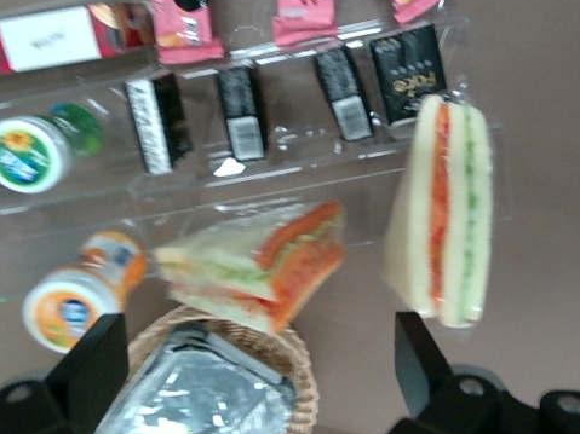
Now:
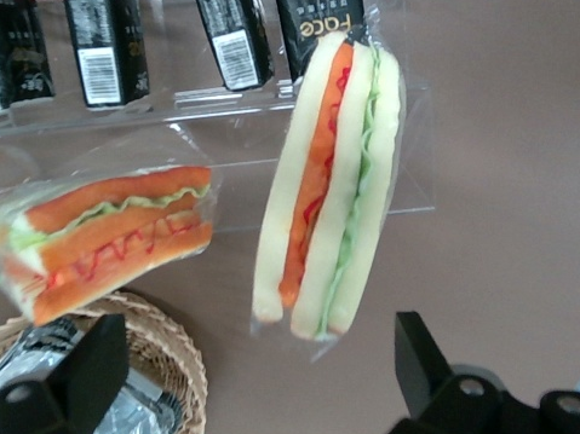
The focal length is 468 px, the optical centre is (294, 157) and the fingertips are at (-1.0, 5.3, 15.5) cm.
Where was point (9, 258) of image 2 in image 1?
[217, 286]
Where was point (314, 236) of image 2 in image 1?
[445, 255]
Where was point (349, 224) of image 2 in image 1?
[468, 244]
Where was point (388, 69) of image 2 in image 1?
[477, 122]
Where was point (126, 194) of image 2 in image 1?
[296, 233]
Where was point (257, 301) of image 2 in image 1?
[417, 305]
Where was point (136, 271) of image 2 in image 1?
[309, 288]
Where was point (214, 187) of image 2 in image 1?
[342, 217]
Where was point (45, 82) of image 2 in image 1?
[189, 141]
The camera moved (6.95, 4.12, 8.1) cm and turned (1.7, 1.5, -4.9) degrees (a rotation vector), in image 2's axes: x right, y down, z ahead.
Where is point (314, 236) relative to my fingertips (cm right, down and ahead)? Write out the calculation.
In image 1: (445, 255)
Lens distortion: small
With the camera's turn undone = (445, 255) rotated by (-1.7, -1.5, 4.9) degrees = (423, 281)
Shift in x = 423 − 314 = 109 px
Pixels from centre = 423 − 294 = 129 px
Depth = (focal length × move right − pixels from centre × move ahead) ÷ shift = (468 × 6.95 − 129 × 8.1) ÷ 109 = (3252.6 − 1044.9) ÷ 109 = 2207.7 ÷ 109 = 20.3 cm
Right of the camera = (x − centre x) × depth ÷ focal length = (314 − 294) × 20.3 ÷ 468 = 0.9 cm
Down from the camera = (y − centre y) × depth ÷ focal length = (236 − 157) × 20.3 ÷ 468 = 3.4 cm
Offset = (right, down, depth) − fingertips = (0.9, 3.4, 20.3) − (-1.0, 5.3, 15.5) = (1.9, -1.9, 4.8) cm
Would closing now pinch that exact spot? no
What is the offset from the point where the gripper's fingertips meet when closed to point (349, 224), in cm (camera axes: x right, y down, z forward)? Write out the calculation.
In image 1: (468, 244)
Lens distortion: small
With the camera's turn undone = (468, 244) rotated by (-1.7, -1.5, 4.9) degrees = (447, 272)
Shift in x = 447 − 349 = 98 px
Pixels from centre = 447 − 294 = 153 px
Depth = (focal length × move right − pixels from centre × move ahead) ÷ shift = (468 × 6.95 − 153 × 8.1) ÷ 98 = (3252.6 − 1239.3) ÷ 98 = 2013.3 ÷ 98 = 20.5 cm
Right of the camera = (x − centre x) × depth ÷ focal length = (349 − 294) × 20.5 ÷ 468 = 2.4 cm
Down from the camera = (y − centre y) × depth ÷ focal length = (224 − 157) × 20.5 ÷ 468 = 2.9 cm
Offset = (right, down, depth) − fingertips = (2.4, 2.9, 20.5) − (-1.0, 5.3, 15.5) = (3.4, -2.4, 5.0) cm
Would closing now pinch that exact spot? no
